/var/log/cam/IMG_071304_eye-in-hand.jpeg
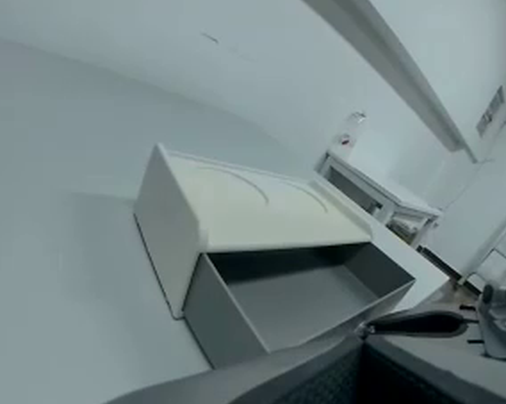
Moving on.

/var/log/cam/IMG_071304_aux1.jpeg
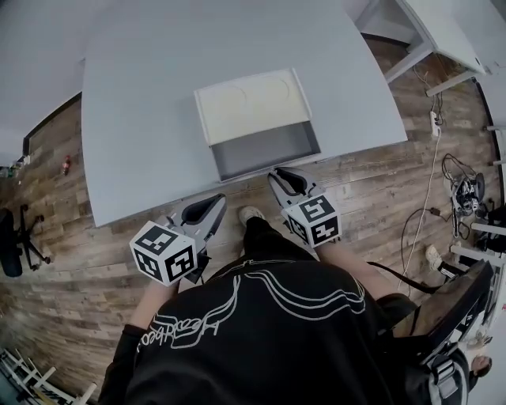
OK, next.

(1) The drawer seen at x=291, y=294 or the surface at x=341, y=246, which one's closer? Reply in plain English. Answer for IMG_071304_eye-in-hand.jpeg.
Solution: For the surface at x=341, y=246 versus the drawer seen at x=291, y=294, closer to the camera is the drawer seen at x=291, y=294.
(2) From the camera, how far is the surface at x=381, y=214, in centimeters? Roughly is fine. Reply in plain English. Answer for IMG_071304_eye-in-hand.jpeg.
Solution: From where the picture was taken, the surface at x=381, y=214 is about 123 cm away.
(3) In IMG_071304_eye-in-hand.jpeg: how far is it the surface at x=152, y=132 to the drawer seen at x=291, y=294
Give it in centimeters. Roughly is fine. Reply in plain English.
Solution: Going straight from the surface at x=152, y=132 to the drawer seen at x=291, y=294 covers 44 cm.
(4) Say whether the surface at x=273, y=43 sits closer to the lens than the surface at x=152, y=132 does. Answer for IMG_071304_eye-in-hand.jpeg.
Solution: no
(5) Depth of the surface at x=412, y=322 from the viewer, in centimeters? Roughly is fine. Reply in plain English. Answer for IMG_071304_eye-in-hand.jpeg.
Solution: The surface at x=412, y=322 has a depth from the camera of 20 cm.
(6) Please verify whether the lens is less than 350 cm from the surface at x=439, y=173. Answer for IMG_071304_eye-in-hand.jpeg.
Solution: yes
